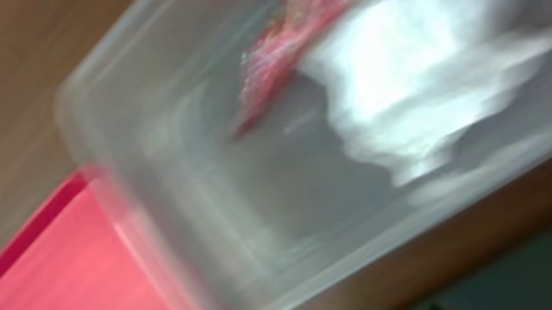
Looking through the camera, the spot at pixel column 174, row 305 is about 352 mm away.
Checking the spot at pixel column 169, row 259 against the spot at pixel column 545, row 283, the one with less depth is the spot at pixel column 545, row 283.
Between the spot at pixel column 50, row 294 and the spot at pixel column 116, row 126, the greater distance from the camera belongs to the spot at pixel column 50, row 294.
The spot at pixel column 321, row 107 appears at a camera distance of 314 mm.
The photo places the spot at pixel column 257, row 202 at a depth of 329 mm.
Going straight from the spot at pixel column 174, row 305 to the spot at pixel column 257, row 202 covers 115 mm.
